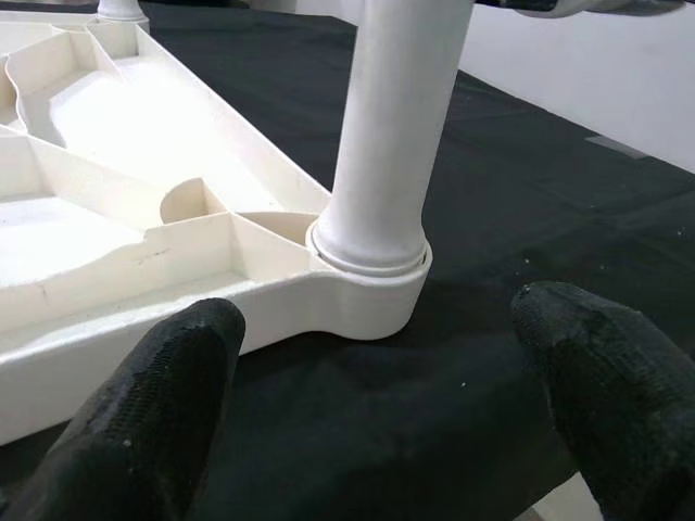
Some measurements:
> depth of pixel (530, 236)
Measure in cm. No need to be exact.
around 32 centimeters
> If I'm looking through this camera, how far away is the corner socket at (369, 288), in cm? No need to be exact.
around 18 centimeters
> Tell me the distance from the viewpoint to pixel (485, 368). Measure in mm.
around 210 millimeters
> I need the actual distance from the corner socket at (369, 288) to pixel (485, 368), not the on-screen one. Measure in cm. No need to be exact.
around 8 centimeters
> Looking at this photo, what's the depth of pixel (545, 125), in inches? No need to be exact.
around 22 inches
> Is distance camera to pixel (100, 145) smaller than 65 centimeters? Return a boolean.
true
